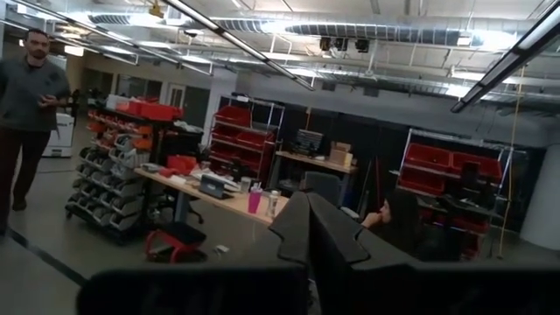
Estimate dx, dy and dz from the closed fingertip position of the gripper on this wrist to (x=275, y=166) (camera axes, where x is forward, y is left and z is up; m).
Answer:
(4.751, 0.125, -0.098)

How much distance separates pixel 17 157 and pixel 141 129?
104.2 centimetres

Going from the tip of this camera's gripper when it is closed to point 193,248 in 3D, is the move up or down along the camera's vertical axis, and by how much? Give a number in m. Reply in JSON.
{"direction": "down", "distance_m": 0.731}

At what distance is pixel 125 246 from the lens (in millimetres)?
2631

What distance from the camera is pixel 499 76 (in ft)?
9.132

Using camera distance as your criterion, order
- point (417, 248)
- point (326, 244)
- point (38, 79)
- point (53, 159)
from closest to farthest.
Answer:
point (326, 244), point (417, 248), point (38, 79), point (53, 159)

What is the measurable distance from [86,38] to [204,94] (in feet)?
7.558

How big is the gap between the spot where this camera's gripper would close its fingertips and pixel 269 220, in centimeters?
185.0

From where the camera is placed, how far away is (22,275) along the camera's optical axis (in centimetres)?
199.5

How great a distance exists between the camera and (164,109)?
271.5 centimetres

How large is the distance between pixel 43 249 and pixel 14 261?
19.9 centimetres

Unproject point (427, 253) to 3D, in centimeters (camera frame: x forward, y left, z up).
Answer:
(168.3, -87.1, -56.0)

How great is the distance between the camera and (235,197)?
226.0 centimetres

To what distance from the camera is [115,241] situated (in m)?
2.683

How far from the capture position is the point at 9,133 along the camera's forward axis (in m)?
2.273

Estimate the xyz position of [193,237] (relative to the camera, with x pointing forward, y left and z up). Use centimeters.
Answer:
(245.3, 76.5, -67.5)

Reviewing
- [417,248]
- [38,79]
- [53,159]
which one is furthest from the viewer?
[53,159]

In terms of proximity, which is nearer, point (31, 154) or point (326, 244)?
point (326, 244)

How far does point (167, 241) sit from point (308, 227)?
265.2cm

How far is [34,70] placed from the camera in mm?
2306

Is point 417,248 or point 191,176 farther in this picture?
point 191,176

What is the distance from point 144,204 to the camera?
9.181ft

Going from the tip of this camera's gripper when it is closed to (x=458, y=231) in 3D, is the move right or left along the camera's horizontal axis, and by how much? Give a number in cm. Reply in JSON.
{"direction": "right", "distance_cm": 205.5}

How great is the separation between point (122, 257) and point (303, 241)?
9.408ft

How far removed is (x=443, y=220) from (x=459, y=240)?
0.974 feet

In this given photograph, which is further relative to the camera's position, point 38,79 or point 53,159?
point 53,159

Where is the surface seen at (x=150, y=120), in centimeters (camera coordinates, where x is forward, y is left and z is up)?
(259.6, 120.5, 36.4)
